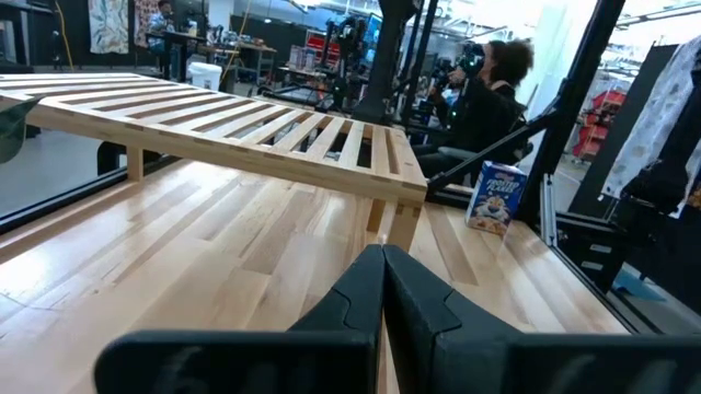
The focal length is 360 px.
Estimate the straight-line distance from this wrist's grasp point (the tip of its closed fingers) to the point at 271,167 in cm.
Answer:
17.9

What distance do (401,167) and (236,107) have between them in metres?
0.222

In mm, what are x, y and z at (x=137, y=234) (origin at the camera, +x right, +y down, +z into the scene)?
(-263, 43, 430)

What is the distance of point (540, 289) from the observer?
500 mm

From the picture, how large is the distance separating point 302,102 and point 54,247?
1501 mm

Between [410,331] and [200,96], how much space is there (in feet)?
1.449

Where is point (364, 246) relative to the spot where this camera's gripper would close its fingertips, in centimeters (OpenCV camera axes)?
(0.6, 4.9, 40.7)

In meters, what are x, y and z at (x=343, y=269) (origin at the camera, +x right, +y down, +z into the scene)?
(-0.012, 0.089, 0.451)

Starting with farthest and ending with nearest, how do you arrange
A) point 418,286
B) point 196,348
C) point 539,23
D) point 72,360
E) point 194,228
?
point 539,23
point 194,228
point 72,360
point 418,286
point 196,348

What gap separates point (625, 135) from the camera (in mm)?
3141

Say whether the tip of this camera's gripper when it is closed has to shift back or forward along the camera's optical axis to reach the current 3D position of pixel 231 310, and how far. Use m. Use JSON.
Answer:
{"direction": "forward", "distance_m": 0.234}

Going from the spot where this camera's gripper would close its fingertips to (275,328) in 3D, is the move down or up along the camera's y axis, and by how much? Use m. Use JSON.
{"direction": "down", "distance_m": 0.102}

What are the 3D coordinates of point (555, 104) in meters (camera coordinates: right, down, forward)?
(0.394, -0.186, 0.684)

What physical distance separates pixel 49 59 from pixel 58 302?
4834 mm

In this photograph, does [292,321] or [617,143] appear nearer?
[292,321]

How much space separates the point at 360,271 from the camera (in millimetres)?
83

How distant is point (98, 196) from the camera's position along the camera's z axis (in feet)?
1.627

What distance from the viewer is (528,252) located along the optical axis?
0.613 metres

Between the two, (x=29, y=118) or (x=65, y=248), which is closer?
(x=29, y=118)

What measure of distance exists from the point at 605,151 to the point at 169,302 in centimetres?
399.6

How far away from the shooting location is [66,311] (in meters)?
0.302

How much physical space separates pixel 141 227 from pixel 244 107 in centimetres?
20.2

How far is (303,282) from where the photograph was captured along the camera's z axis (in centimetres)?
40.7

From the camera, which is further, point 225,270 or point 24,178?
point 24,178

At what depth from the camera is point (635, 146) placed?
301.3 cm

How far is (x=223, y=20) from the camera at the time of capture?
4.267 metres

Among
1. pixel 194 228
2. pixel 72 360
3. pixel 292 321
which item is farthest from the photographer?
pixel 194 228
